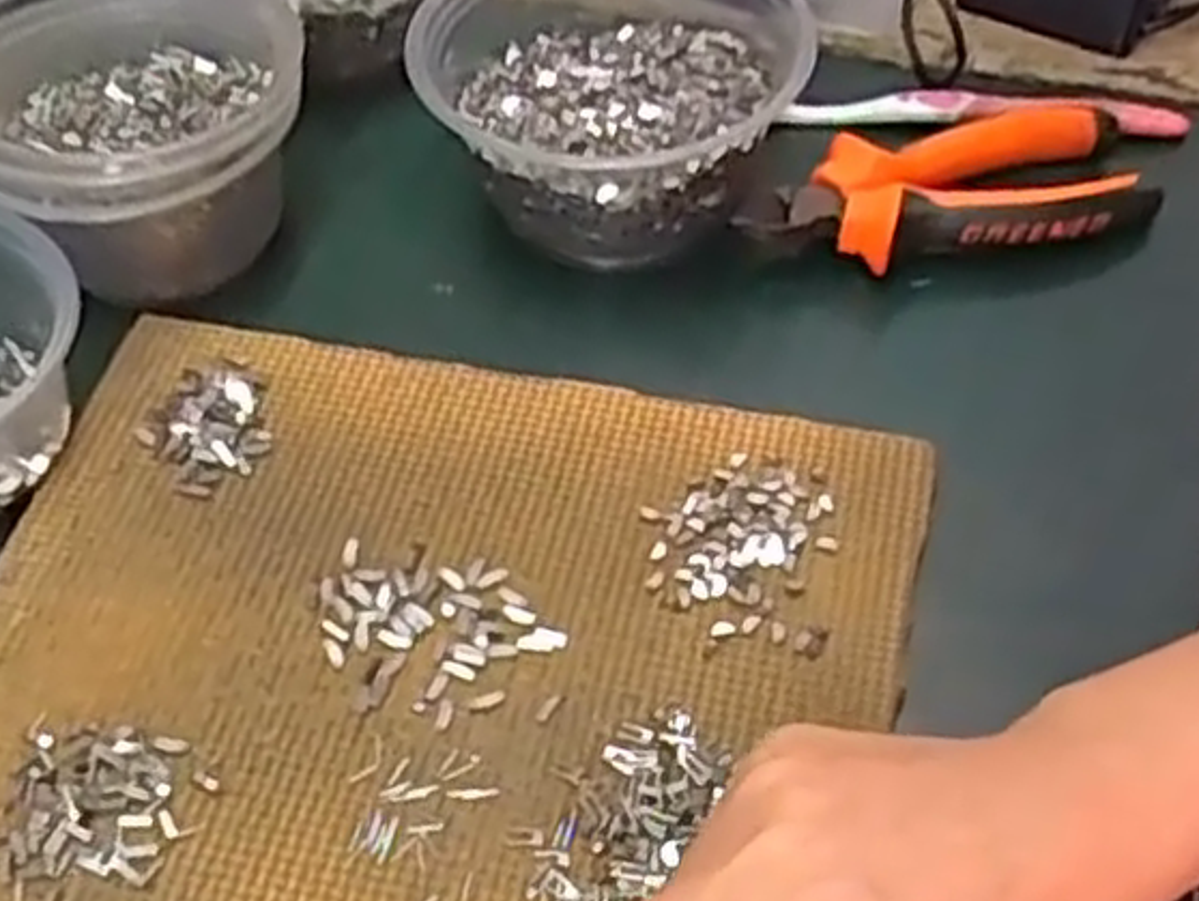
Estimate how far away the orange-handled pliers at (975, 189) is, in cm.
50.8
